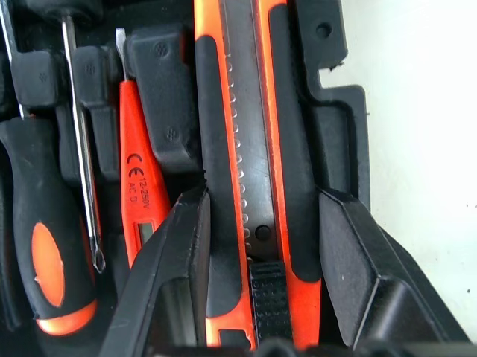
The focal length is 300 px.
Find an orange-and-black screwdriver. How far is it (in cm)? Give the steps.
Location: (45, 246)
Endpoints: (25, 108), (68, 333)
Span in pixels = sqrt((68 - 25)**2 + (333 - 108)**2) = 229 px
True span ~ 8.3 cm
Distance = focal length * true span / span in pixels = 300 * 8.3 / 229 = 10.9 cm
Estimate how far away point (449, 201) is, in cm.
11.8
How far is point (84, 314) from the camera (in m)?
0.106
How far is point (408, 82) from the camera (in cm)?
11.6
